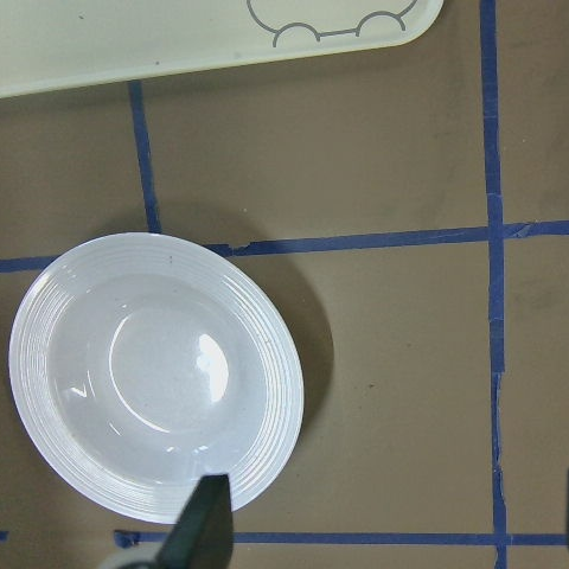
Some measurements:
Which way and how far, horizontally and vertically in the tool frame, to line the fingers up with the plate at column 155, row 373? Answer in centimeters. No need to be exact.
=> The gripper should go 17 centimetres to the left and 4 centimetres down.
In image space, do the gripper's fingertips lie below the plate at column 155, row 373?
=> Yes.
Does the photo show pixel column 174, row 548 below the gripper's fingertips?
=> Yes.
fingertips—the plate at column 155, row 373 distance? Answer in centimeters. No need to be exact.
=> I'd put it at 31 centimetres.
